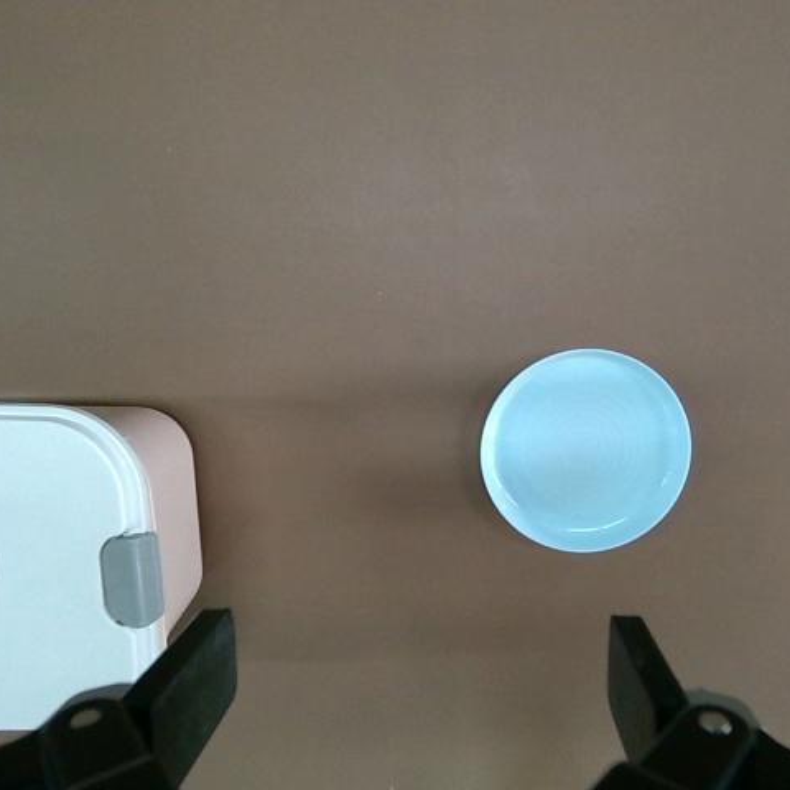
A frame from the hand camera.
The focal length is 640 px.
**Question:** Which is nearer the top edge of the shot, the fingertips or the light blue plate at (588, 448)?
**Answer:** The light blue plate at (588, 448) is closer to the top edge than the fingertips.

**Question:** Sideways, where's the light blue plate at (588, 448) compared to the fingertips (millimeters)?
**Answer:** Around 122 millimeters right.

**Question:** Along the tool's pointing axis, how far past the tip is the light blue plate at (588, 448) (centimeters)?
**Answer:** Approx. 41 centimeters.

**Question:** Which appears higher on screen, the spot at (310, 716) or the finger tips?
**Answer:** The finger tips are higher in the photo.

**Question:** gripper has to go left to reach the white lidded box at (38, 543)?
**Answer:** Yes.

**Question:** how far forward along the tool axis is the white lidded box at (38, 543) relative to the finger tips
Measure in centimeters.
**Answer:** It's 26 centimeters.

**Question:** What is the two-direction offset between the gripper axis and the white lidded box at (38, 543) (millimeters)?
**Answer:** Shift 280 millimeters left and 70 millimeters down.

